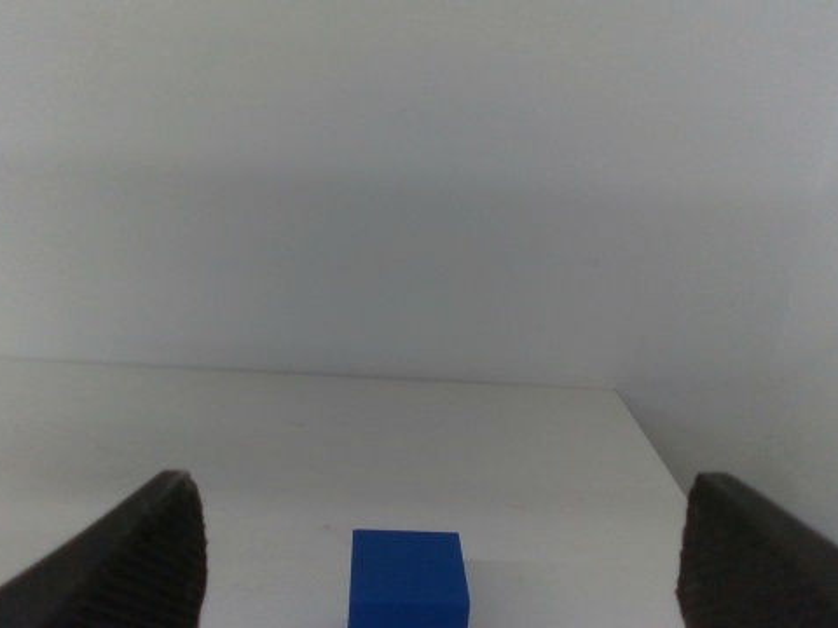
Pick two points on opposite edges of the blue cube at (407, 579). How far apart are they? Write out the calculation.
Actual size ≈ 4.9 cm
Endpoints: (351, 579), (465, 579)
Apparent size = 465 - 351 = 114 px
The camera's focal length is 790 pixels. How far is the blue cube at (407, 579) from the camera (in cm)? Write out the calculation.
Depth = focal length · actual size / apparent size = 790 · 4.9 / 114 = 34.0 cm
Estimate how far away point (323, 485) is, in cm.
50.0
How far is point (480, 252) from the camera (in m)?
0.647
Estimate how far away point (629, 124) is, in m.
0.616
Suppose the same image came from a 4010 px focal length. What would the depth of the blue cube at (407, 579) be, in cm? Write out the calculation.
Depth = focal length · actual size / apparent size = 4010 · 4.9 / 114 = 172.4 cm
